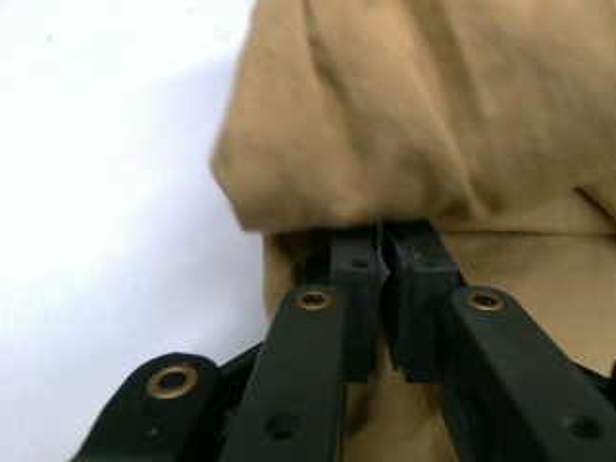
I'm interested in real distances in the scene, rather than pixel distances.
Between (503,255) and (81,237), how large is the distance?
117 mm

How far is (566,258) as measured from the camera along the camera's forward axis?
10.3cm

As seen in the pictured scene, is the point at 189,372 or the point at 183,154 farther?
the point at 183,154

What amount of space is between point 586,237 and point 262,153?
91 mm

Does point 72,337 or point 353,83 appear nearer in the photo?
point 353,83

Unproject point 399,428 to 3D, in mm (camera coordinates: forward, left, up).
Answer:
(86, -19, -41)

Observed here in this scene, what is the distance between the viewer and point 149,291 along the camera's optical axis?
0.381ft

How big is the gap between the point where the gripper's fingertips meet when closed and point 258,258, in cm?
3.4

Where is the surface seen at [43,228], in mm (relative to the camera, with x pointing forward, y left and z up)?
(127, 76, 1)

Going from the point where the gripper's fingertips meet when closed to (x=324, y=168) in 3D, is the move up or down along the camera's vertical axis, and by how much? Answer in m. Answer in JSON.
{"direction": "up", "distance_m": 0.019}

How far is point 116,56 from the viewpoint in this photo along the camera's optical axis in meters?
0.162

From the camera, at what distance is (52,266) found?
0.121 m

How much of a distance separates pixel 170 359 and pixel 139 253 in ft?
0.210

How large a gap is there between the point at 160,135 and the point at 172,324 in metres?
0.065

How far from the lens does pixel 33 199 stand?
13.2 cm

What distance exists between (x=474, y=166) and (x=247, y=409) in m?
0.058

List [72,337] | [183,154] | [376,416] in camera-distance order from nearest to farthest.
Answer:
1. [376,416]
2. [72,337]
3. [183,154]

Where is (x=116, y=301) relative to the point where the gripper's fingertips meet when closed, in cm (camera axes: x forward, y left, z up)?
(0.3, 7.0, -1.1)

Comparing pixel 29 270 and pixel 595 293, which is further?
pixel 29 270

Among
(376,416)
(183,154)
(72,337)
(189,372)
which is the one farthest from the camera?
(183,154)

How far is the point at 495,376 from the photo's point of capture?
0.175 ft

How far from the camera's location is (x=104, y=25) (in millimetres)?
171

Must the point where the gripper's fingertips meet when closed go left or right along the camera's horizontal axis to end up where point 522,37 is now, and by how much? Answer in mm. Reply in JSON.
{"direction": "right", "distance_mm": 17}

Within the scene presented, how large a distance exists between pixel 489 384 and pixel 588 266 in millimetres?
68

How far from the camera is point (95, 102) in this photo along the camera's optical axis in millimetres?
151

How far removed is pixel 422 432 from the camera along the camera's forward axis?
0.282ft

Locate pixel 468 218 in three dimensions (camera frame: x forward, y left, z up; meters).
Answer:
(0.095, -0.038, 0.003)
